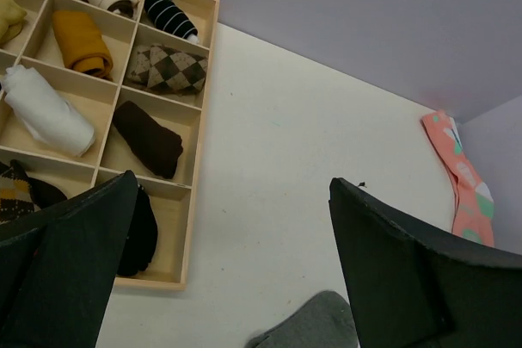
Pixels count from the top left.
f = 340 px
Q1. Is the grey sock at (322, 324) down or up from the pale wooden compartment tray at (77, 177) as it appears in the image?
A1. Down.

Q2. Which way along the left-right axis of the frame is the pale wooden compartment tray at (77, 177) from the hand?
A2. Left.

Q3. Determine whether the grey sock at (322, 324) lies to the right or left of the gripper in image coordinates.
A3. Right.

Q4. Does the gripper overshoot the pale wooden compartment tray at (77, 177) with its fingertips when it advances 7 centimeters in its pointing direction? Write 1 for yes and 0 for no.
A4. 0

